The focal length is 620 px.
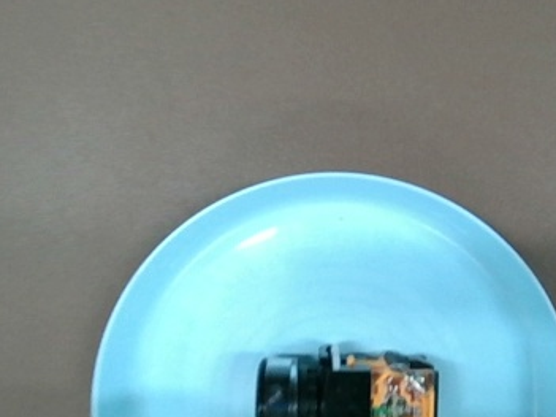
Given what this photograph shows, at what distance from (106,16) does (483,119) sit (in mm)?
154

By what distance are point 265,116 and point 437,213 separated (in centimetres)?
7.9

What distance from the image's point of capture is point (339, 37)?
0.249 metres

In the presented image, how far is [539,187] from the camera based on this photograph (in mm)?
239

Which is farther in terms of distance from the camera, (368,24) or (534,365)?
(368,24)

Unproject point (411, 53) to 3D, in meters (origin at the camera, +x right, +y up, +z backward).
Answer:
(0.053, 0.061, -0.246)

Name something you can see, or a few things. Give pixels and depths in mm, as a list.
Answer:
- orange switch [352,405]: 212 mm
- light blue plate [309,260]: 238 mm

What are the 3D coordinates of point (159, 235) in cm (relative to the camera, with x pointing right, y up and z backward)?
(-4.7, -1.1, -25.5)

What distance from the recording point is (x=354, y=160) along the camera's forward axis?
247 mm

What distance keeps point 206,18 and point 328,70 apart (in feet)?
0.170

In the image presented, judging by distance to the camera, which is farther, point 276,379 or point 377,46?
point 377,46

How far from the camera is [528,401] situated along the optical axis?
0.224 meters

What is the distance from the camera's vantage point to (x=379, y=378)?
0.213 meters

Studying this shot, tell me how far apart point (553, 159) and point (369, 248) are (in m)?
0.082

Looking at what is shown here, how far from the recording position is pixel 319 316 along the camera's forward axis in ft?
0.782

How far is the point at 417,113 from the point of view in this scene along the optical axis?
24.5cm

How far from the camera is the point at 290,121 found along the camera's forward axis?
250 mm

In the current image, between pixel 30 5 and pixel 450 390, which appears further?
pixel 30 5
